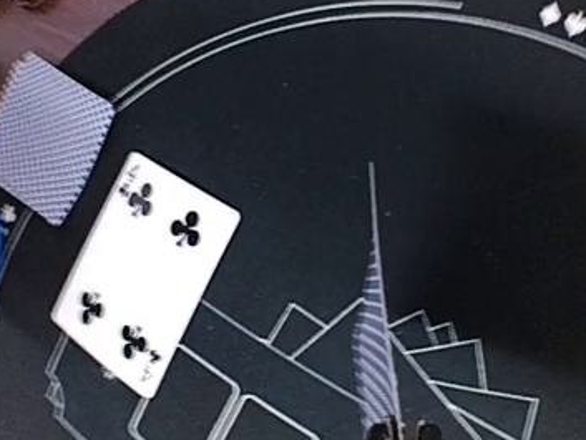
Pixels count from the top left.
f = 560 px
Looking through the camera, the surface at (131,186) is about 23.8 cm away.
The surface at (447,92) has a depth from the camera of 19.7 cm.
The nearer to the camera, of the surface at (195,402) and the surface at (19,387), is the surface at (195,402).
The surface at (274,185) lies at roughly 21.5 cm from the camera.
